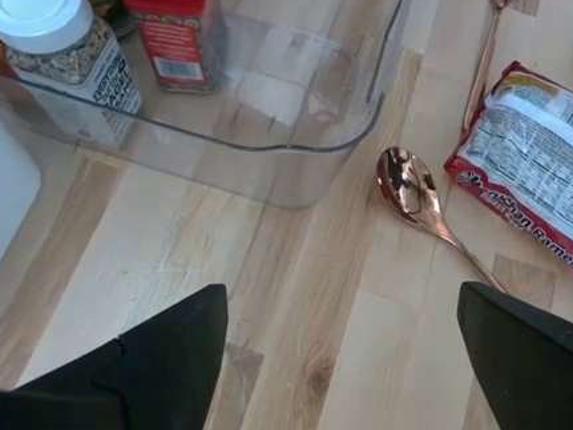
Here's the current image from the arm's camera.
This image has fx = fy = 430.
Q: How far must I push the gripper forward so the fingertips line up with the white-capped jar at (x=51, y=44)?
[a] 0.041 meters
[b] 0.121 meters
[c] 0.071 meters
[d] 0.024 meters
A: [b] 0.121 meters
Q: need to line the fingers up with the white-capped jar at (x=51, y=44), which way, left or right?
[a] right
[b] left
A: [b] left
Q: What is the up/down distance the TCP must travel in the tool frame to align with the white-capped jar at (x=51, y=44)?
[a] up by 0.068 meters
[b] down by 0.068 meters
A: [a] up by 0.068 meters
